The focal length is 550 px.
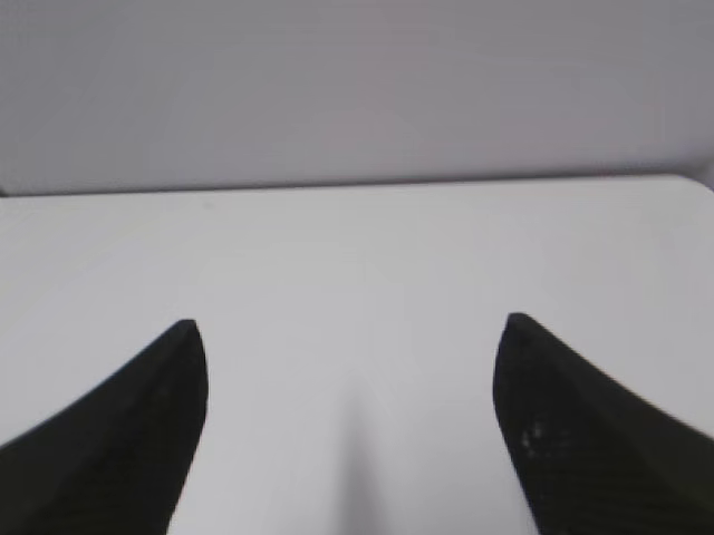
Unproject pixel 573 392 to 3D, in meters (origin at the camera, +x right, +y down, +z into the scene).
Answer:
(0.034, 0.023, 0.088)

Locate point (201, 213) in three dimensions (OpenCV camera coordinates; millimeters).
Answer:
(-81, -17, 282)

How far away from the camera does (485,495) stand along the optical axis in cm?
22.0

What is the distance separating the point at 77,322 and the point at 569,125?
0.25m

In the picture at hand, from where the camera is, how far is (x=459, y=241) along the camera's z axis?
11.12 inches

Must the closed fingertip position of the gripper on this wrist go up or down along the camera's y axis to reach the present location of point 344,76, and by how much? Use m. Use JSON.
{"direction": "up", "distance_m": 0.096}

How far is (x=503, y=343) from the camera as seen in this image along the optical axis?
0.12 meters

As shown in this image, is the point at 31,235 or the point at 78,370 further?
the point at 31,235

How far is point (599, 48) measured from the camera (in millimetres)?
224

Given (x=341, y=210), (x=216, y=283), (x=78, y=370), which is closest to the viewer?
(x=78, y=370)

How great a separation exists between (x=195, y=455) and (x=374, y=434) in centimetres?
7.3

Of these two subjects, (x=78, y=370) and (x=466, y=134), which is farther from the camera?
(x=466, y=134)

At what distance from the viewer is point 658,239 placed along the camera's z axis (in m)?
0.29

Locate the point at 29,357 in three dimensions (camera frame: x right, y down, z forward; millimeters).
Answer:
(-142, 48, 238)

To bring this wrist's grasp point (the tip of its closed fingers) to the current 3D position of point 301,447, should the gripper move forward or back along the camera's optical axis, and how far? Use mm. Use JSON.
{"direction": "forward", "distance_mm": 104}

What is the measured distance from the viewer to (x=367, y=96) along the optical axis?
238 millimetres

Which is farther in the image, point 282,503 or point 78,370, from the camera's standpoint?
point 78,370

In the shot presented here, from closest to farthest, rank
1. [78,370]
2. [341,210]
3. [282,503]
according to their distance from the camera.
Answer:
[282,503] < [78,370] < [341,210]

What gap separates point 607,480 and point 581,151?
23.6 cm

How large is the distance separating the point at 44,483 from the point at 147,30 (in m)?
0.18

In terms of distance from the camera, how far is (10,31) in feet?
0.66

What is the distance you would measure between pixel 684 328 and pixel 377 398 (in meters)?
0.15

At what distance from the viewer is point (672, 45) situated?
22.5cm

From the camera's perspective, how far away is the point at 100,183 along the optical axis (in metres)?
0.28

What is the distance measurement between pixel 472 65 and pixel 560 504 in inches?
7.09

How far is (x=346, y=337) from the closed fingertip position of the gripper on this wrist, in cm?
13.1

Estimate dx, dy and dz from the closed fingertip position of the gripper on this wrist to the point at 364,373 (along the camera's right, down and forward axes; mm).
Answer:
(3, 31, 121)
